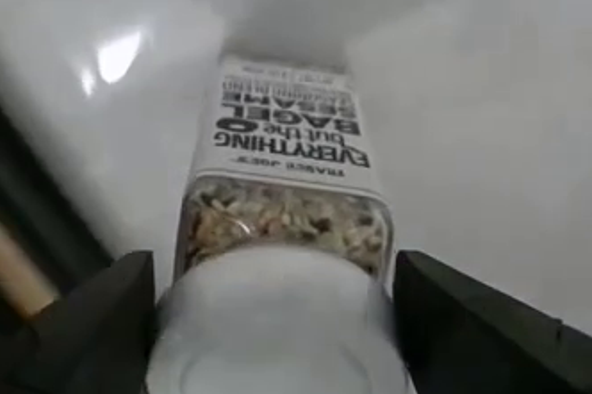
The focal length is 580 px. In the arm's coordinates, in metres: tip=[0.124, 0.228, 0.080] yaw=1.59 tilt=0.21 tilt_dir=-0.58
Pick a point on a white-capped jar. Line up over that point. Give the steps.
White-capped jar: at (282, 291)
Spot straight below the gripper: (281, 280)
Error right in the image ≈ 0.000 m
Error up in the image ≈ 0.012 m
Image right, in the arm's axes = (cos(yaw), sin(yaw)) = (cos(1.59), sin(1.59)) = (-0.019, 1.000)
Image up, in the arm's axes = (-sin(yaw), cos(yaw)) = (-1.000, -0.019)
Move = error right × image right + error up × image up = 0.000 × (-0.019, 1.000) + 0.012 × (-1.000, -0.019) = (-0.012, 0.000) m
Goal = tip + move = (0.124, 0.228) + (-0.012, 0.000) = (0.112, 0.228) m
Length of the move = √((-0.012)² + 0.000²) = 0.012 m
Lined up already (within 0.02 m)? 0.012 < 0.02, so yes
